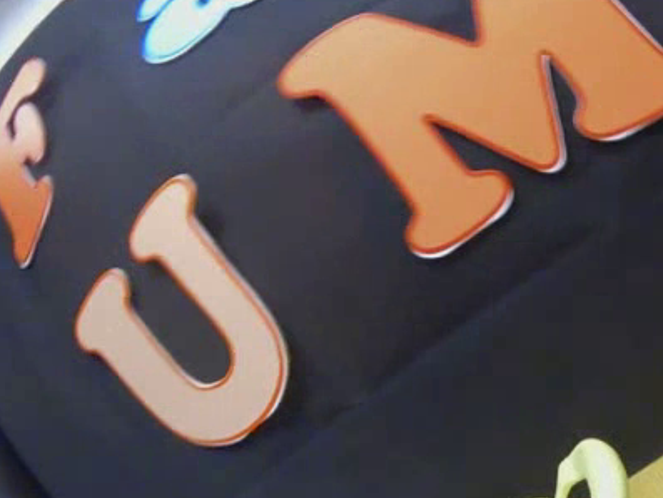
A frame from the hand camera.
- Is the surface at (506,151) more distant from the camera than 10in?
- yes
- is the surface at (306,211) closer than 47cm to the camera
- no
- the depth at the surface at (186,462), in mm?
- Close to 678mm.
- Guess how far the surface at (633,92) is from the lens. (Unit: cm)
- Roughly 48.7cm.
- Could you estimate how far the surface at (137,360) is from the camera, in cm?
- That's 68.3cm.
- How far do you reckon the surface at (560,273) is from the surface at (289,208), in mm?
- Approximately 308mm.
